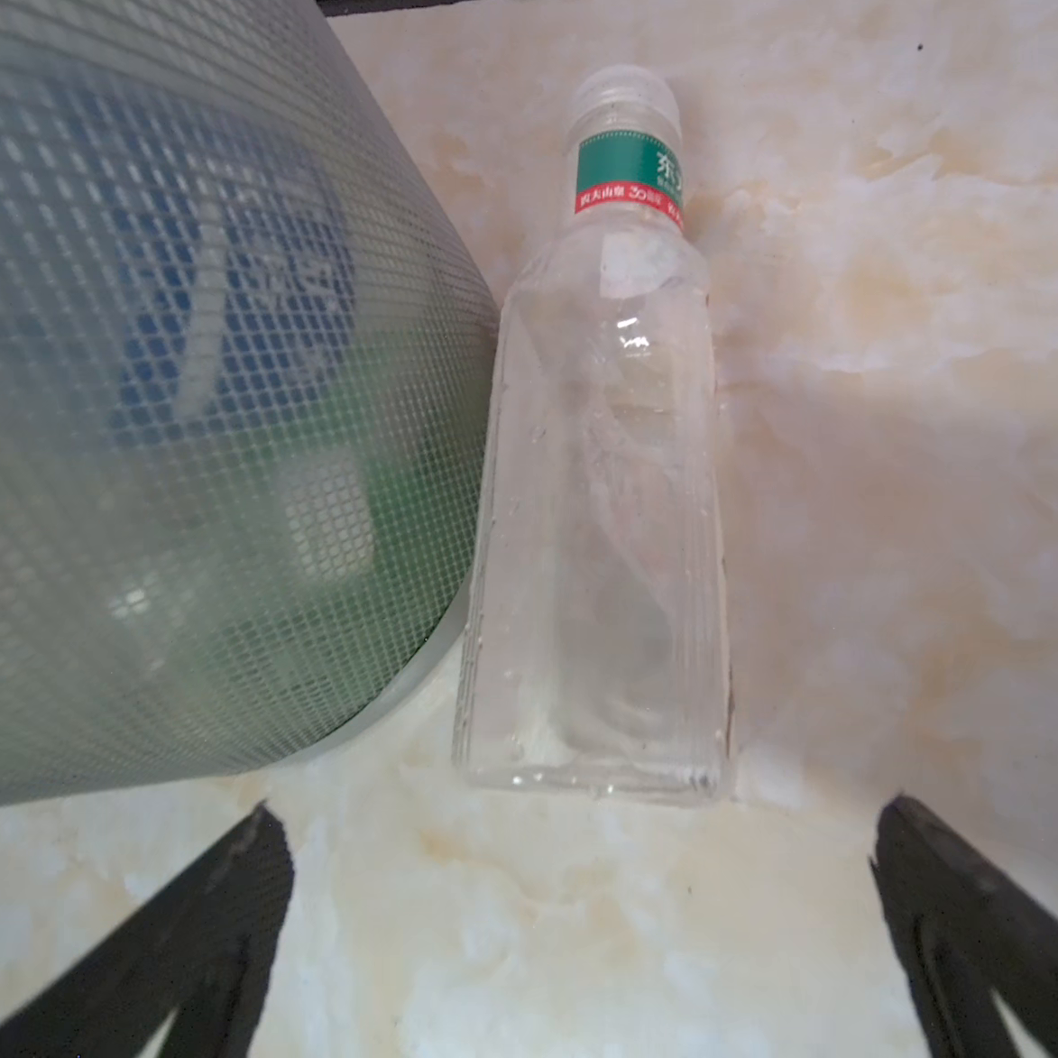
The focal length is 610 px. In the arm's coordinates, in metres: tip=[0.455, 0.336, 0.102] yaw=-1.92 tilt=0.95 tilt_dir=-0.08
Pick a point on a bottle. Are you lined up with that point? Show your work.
Bottle: at (596, 694)
Where the gripper would land if it went straight down: (679, 813)
Offset right in the image ≈ -0.004 m
Offset up in the image ≈ 0.022 m
Image right, in the arm's axes = (cos(yaw), sin(yaw)) = (cos(-1.92), sin(-1.92)) = (-0.342, -0.940)
Image up, in the arm's axes = (-sin(yaw), cos(yaw)) = (0.940, -0.342)
Move = offset right × image right + offset up × image up = -0.004 × (-0.342, -0.940) + 0.022 × (0.940, -0.342) = (0.022, -0.004) m
Goal = tip + move = (0.455, 0.336) + (0.022, -0.004) = (0.477, 0.332) m
Distance to move = √(0.022² + (-0.004)²) = 0.022 m
Lined up (within 0.02 m)? 0.022 ≥ 0.02, so no
